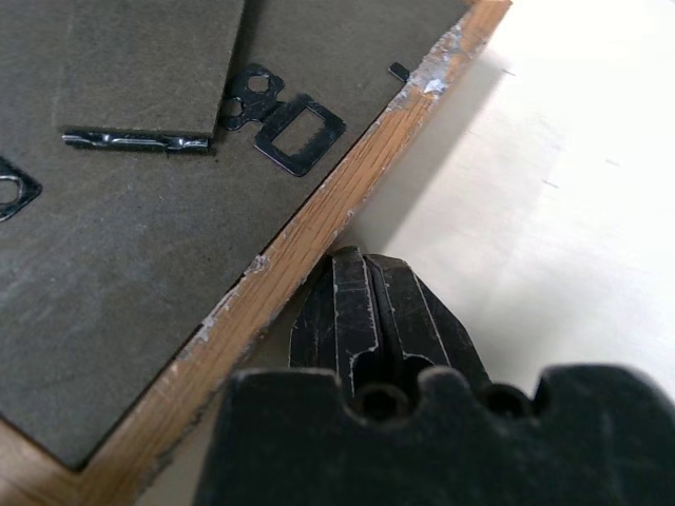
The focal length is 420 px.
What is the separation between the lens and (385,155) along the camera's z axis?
0.102 m

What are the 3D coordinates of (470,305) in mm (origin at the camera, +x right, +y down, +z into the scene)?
(38, 14, 113)

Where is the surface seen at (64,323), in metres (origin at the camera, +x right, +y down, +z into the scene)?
(-0.047, 0.013, 0.073)

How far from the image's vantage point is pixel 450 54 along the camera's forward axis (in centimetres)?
12.0

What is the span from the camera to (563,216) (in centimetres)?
13.0

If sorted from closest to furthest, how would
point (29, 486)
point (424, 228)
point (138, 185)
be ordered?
point (29, 486) < point (138, 185) < point (424, 228)

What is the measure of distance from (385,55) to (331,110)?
0.088ft

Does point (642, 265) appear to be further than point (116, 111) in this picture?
Yes

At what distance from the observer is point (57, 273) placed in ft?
0.251

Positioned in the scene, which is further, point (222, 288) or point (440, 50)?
point (440, 50)

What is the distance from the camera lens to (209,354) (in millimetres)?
72

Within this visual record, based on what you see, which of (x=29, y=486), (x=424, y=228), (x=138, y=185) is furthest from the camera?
(x=424, y=228)

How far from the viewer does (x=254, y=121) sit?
0.318 ft

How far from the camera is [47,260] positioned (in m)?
0.077

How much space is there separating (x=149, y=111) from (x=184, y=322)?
47 mm

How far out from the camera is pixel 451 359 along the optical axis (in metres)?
0.064

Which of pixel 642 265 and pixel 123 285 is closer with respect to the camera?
pixel 123 285

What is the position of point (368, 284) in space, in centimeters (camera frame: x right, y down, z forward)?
(0.7, 0.6, 8.0)

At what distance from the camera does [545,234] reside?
0.127 metres

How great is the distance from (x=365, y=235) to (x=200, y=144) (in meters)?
0.045

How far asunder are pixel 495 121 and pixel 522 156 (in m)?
0.015

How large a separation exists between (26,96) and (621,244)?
0.543 feet

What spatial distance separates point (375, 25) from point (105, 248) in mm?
93
